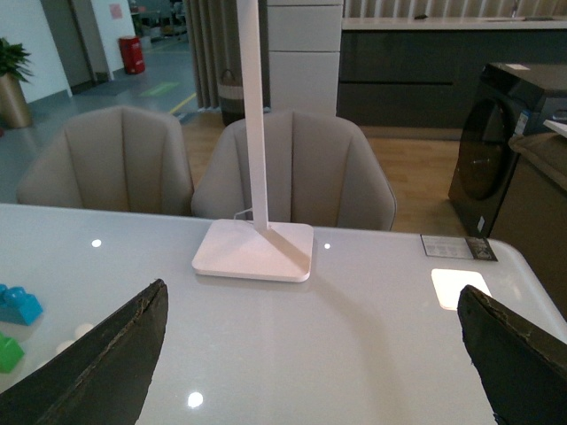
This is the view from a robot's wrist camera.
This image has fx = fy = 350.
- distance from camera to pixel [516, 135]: 156.4 cm.
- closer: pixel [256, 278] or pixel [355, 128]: Pixel [256, 278].
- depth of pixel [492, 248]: 72.2 cm.
